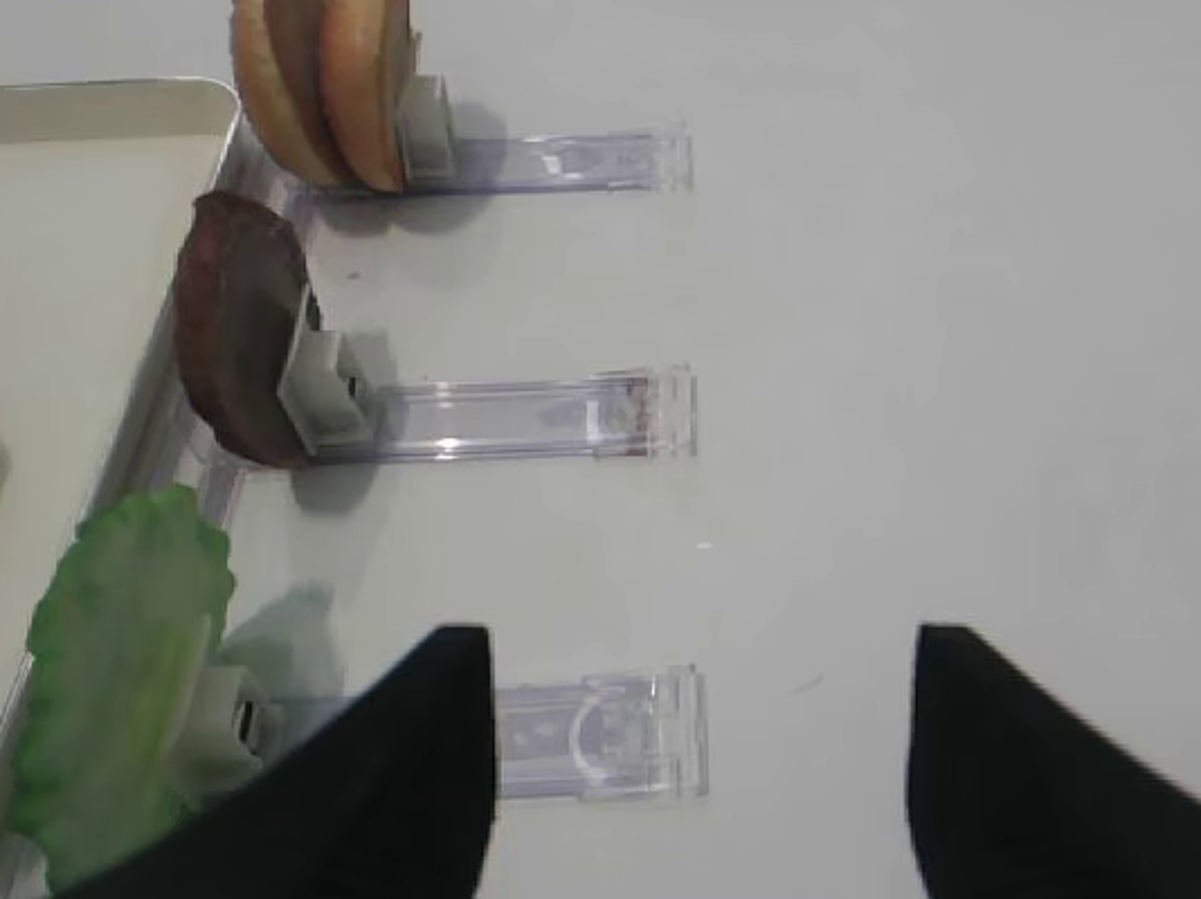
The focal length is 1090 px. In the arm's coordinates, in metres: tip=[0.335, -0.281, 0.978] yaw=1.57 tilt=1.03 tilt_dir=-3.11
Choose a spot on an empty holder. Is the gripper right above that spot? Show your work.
Empty holder: at (597, 736)
Going straight down, the gripper lands: below the image
Gap right in the image: about -0.038 m
Gap up in the image: about 0.082 m
Image right, in the arm's axes = (cos(yaw), sin(yaw)) = (cos(1.57), sin(1.57)) = (0.001, 1.000)
Image up, in the arm's axes = (-sin(yaw), cos(yaw)) = (-1.000, 0.001)
Move = gap right * image right + gap up * image up = -0.038 * (0.001, 1.000) + 0.082 * (-1.000, 0.001) = (-0.082, -0.038) m
Goal = tip + move = (0.335, -0.281) + (-0.082, -0.038) = (0.253, -0.319) m
Length of the move = sqrt((-0.082)^2 + (-0.038)^2) = 0.090 m
Lined up (within 0.02 m)? 0.090 >= 0.02, so no
